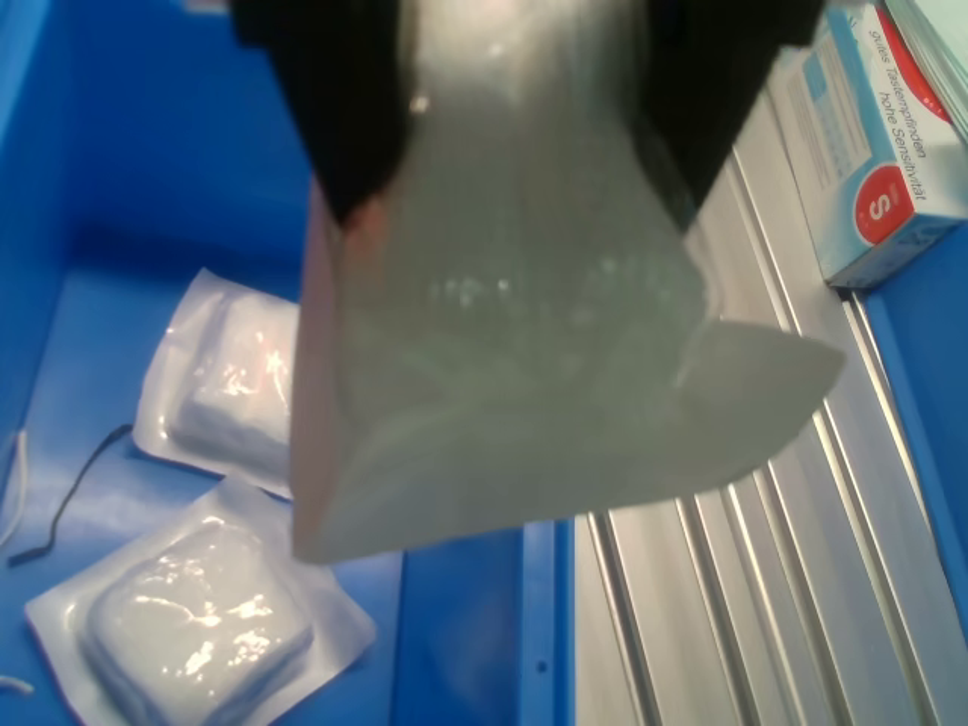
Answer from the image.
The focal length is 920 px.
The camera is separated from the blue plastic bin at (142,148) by 0.295m.
